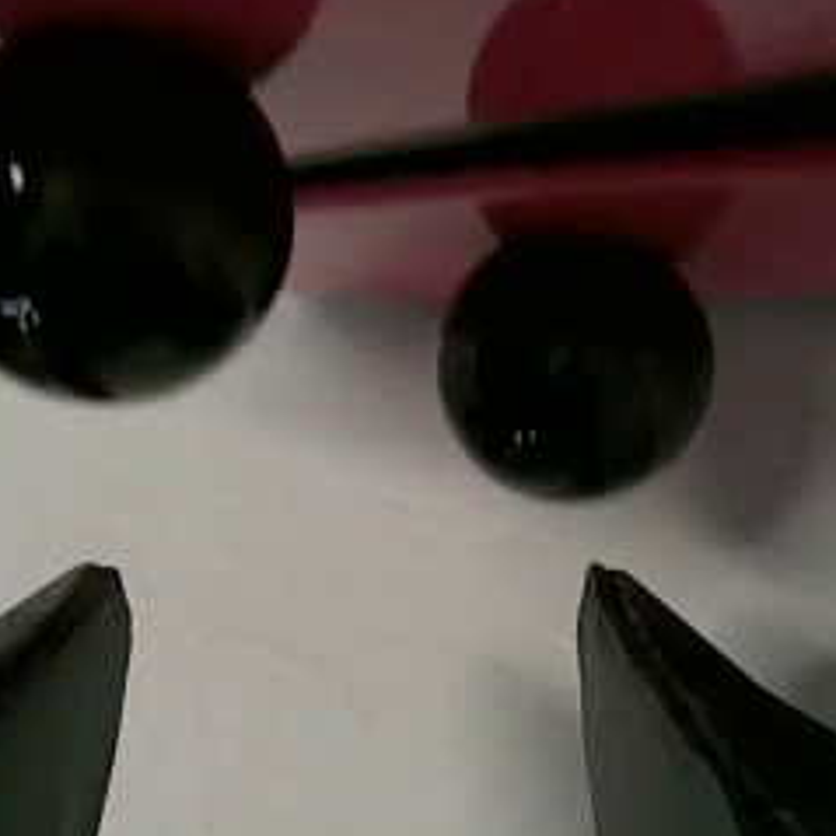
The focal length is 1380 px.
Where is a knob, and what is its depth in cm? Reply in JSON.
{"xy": [103, 194], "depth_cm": 9.9}
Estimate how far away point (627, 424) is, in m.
0.141
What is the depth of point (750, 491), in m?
0.172
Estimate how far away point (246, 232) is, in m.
0.104
